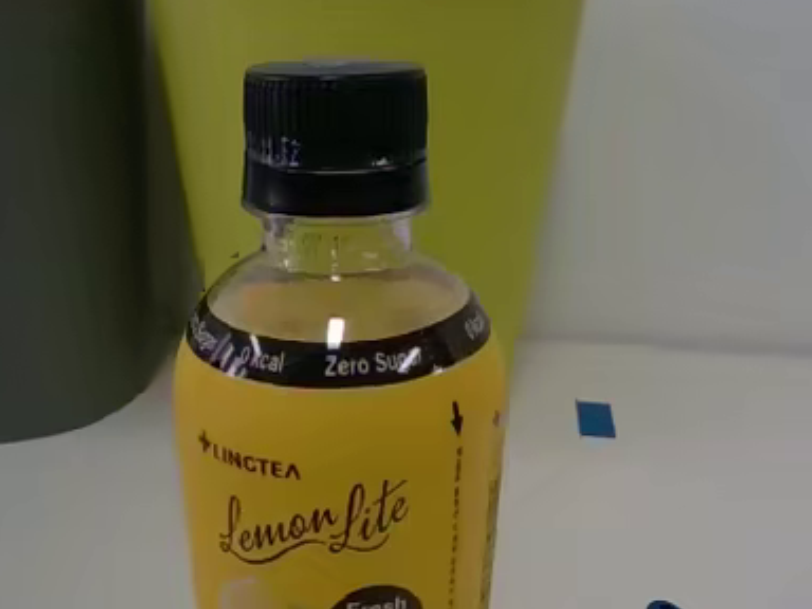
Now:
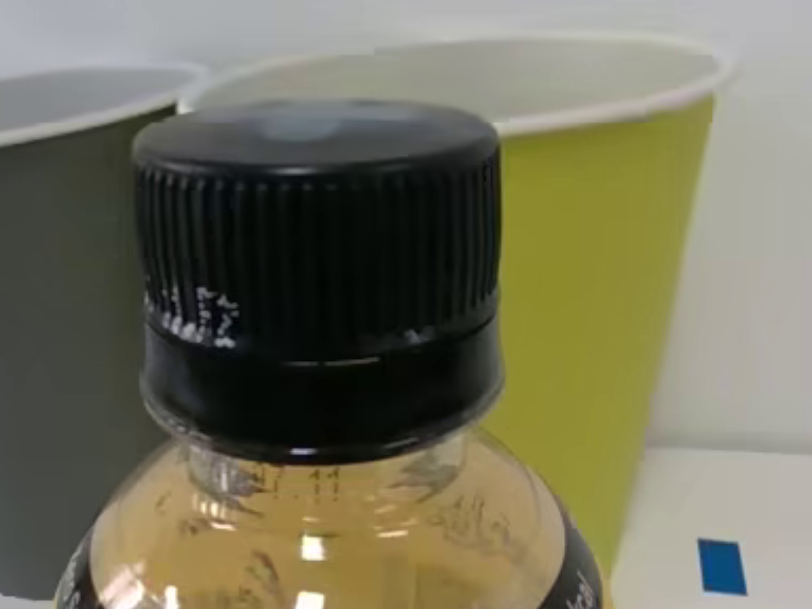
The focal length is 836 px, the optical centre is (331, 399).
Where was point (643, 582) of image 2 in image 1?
[529, 429]
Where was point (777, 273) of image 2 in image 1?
[642, 177]
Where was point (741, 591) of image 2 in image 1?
[611, 435]
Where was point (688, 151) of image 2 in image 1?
[564, 5]
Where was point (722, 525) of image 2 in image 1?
[596, 392]
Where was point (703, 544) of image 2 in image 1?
[580, 404]
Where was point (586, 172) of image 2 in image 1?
[482, 0]
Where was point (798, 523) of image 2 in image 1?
[660, 391]
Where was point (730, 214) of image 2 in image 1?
[604, 122]
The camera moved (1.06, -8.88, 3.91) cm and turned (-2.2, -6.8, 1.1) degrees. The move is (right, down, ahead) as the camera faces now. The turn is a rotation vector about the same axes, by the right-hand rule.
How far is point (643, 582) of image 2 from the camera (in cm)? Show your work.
Same point in image 1: (529, 429)
Lens distortion: small
With the camera's turn undone = (529, 429) rotated by (2.2, 6.8, -1.1) degrees = (637, 392)
Disparity in y = 392 - 582 = -190 px
Pixels from centre = 392 - 399 = -7 px
Depth = (focal length · move down - pixels from centre · move ahead) / disparity = (836 · (-8.88) - (-7) · 3.91) / (-190) = (-7423.68 - (-27.37)) / (-190) = -7396.31 / (-190) = 38.9 cm
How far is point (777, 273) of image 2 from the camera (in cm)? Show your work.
Same point in image 1: (642, 177)
Lens distortion: small
With the camera's turn undone = (642, 177) rotated by (2.2, 6.8, -1.1) degrees = (760, 122)
Disparity in y = 122 - 273 = -151 px
Pixels from centre = 122 - 399 = -277 px
Depth = (focal length · move down - pixels from centre · move ahead) / disparity = (836 · (-8.88) - (-277) · 3.91) / (-151) = (-7423.68 - (-1083.07)) / (-151) = -6340.61 / (-151) = 42.0 cm
